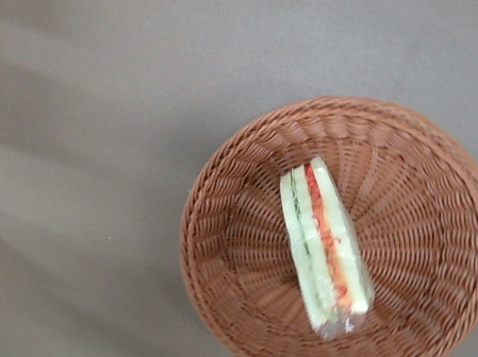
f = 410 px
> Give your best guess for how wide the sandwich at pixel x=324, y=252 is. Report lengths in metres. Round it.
0.05 m.
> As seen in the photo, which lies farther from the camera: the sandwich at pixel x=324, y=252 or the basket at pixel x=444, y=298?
The basket.
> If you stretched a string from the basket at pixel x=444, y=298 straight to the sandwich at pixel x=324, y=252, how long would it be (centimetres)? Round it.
15 cm.
